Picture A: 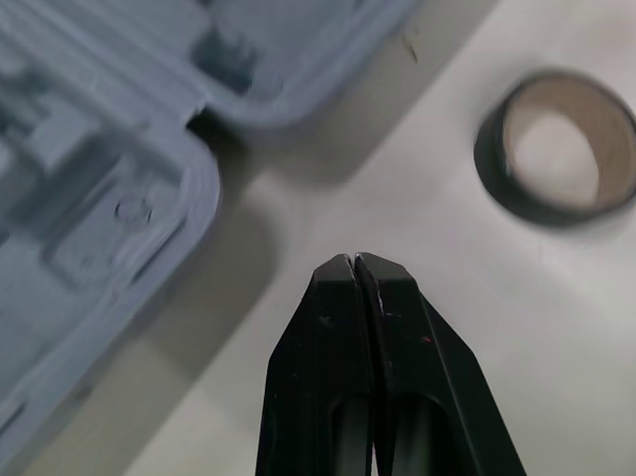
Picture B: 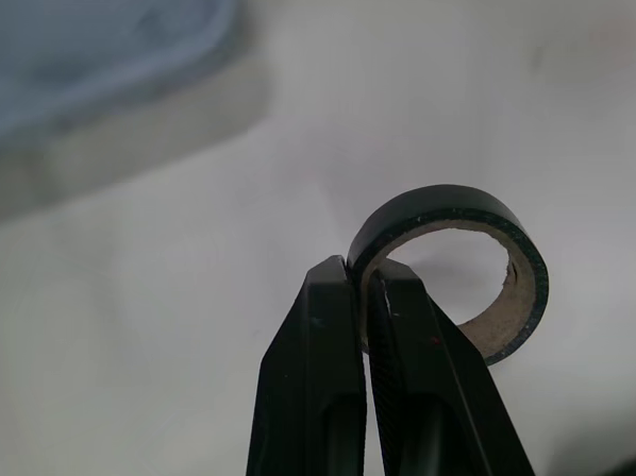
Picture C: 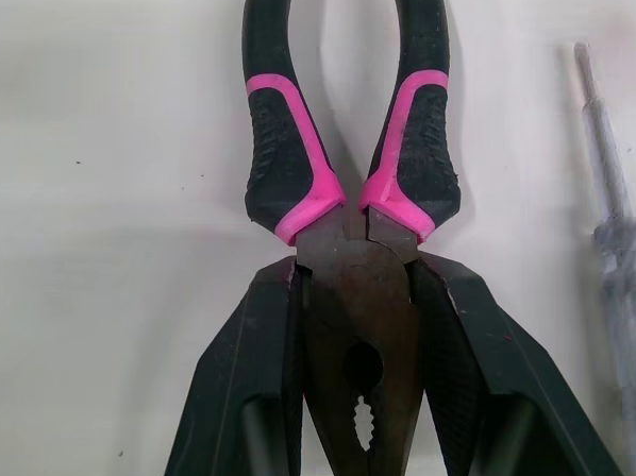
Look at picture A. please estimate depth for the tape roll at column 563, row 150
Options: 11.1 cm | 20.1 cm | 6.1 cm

11.1 cm

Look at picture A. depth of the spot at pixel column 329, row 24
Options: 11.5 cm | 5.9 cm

11.5 cm

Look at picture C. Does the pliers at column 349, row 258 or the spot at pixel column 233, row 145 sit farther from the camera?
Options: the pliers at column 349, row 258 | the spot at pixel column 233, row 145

the spot at pixel column 233, row 145

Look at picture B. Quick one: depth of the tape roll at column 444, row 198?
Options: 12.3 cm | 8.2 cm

8.2 cm

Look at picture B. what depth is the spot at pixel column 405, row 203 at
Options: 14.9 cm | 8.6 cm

8.6 cm

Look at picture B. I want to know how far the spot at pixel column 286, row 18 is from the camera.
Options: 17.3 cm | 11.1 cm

11.1 cm

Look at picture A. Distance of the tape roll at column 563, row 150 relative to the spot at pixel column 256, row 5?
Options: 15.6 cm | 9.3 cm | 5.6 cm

9.3 cm

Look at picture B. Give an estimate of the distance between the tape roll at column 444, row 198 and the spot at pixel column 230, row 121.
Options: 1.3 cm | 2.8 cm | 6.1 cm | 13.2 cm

6.1 cm

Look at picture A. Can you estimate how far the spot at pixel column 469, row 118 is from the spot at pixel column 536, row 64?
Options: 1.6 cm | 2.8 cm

2.8 cm

